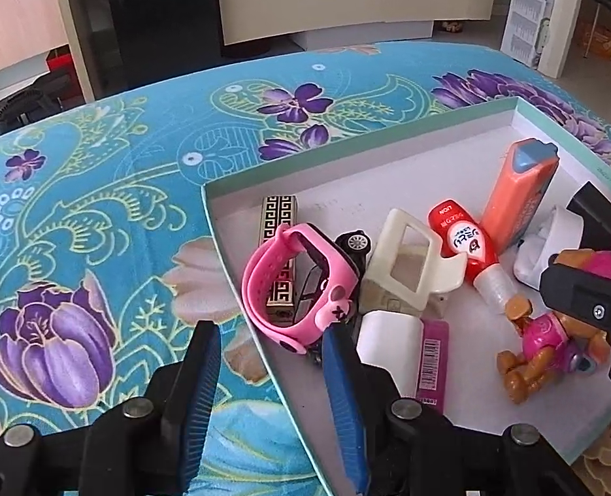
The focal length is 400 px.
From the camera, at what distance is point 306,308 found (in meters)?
0.184

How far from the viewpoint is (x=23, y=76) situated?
1138 millimetres

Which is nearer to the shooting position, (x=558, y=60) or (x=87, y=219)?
(x=87, y=219)

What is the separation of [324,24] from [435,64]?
106.7 centimetres

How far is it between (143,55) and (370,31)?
89.3 cm

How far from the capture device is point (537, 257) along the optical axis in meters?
0.207

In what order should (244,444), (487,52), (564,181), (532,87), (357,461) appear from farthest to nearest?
(487,52) > (532,87) > (564,181) > (244,444) > (357,461)

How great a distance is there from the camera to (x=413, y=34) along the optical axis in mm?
1526

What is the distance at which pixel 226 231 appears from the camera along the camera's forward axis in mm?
245

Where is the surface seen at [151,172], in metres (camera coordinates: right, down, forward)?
(-0.114, -0.055, 0.278)

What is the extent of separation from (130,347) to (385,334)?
13.2 cm

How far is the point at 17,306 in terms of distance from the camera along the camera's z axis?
20.4cm

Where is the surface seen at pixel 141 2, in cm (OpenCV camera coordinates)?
(-46.5, -71.4, 93.8)

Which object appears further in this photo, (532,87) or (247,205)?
(532,87)

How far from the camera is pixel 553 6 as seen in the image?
1228 millimetres

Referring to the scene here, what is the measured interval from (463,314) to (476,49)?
408 mm

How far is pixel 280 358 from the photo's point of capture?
0.192 meters
